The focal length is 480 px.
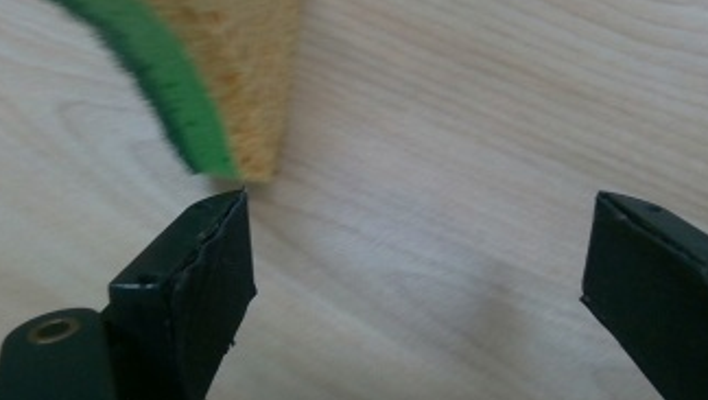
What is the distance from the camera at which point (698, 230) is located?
7.5cm

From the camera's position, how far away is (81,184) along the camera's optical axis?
145mm

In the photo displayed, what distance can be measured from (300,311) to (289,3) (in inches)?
3.55

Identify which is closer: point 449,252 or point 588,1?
point 449,252

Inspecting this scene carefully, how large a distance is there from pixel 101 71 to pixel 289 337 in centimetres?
10.5

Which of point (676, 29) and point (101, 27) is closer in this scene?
point (101, 27)

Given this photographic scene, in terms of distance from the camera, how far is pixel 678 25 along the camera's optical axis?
156 mm

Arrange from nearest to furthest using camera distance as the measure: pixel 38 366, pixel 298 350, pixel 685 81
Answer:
pixel 38 366 → pixel 298 350 → pixel 685 81

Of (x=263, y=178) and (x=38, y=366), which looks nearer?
(x=38, y=366)

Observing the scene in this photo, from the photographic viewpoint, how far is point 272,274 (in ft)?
0.44

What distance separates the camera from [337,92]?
0.15m

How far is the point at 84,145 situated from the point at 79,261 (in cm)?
3.6

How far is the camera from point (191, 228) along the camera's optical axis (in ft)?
0.27

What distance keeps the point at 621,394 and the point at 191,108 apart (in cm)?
12.8

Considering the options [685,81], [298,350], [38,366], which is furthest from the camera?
[685,81]

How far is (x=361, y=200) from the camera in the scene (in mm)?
140

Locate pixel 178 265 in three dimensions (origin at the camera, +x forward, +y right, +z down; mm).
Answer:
(70, -25, 9)

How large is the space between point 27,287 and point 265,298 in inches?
2.61

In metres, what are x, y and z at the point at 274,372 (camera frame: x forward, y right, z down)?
(0.127, -0.021, 0.045)

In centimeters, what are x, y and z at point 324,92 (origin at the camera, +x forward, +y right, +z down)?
(15.1, -0.9, -3.4)

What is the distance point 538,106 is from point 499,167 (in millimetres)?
26

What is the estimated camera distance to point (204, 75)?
0.306 feet

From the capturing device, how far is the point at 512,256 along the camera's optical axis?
0.440 ft
